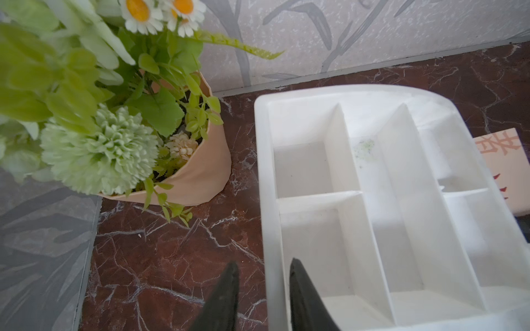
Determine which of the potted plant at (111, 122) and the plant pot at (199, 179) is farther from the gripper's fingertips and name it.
The plant pot.
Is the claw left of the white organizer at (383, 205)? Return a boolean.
True
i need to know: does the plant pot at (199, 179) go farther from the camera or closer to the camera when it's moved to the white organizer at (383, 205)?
Closer.
